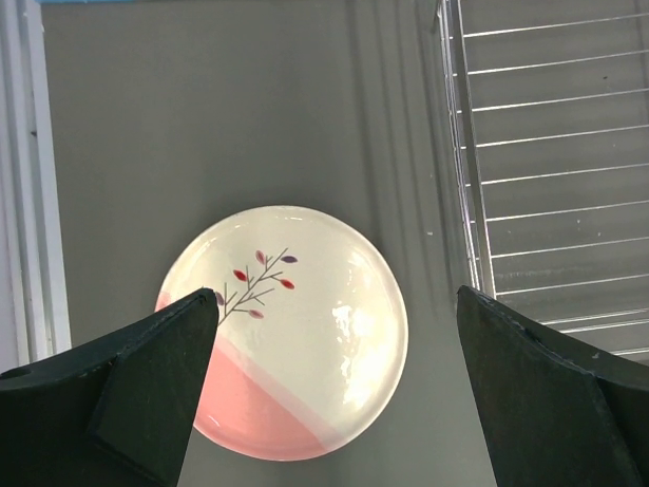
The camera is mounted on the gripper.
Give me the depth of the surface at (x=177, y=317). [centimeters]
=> I'd estimate 11.5 cm.
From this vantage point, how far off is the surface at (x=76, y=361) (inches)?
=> Roughly 3.3 in.
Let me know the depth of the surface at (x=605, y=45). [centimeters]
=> 35.1 cm, roughly.
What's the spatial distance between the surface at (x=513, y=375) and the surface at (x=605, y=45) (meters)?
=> Estimated: 0.380 m.
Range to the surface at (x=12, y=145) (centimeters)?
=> Its depth is about 39.0 cm.
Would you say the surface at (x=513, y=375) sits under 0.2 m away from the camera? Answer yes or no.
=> yes
